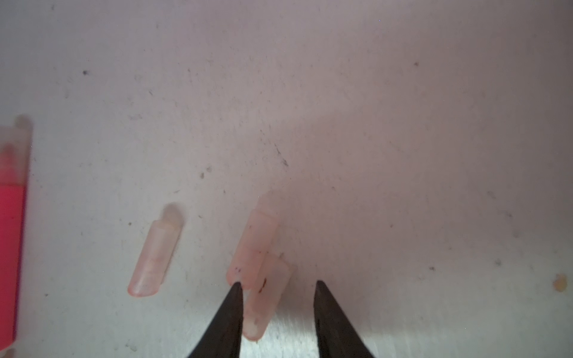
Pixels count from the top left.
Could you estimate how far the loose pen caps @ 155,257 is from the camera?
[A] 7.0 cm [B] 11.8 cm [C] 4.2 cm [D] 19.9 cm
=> B
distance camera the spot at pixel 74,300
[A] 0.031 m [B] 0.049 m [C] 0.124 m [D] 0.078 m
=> C
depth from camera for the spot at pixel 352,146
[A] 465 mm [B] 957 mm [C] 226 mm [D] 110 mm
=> D
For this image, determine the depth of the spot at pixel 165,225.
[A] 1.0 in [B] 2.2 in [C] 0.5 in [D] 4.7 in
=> D
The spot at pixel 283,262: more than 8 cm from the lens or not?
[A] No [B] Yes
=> B
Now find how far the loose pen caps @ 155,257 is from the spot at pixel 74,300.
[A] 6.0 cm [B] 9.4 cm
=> A
